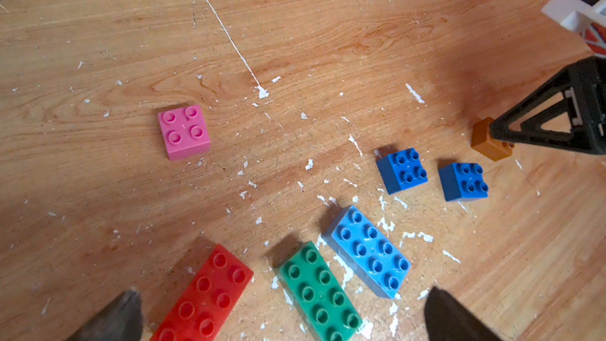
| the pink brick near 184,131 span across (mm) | 32 |
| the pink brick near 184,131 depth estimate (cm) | 21.7 |
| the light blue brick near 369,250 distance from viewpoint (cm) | 22.4 |
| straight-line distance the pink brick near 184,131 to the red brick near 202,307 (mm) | 114 |
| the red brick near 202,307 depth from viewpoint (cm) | 18.1 |
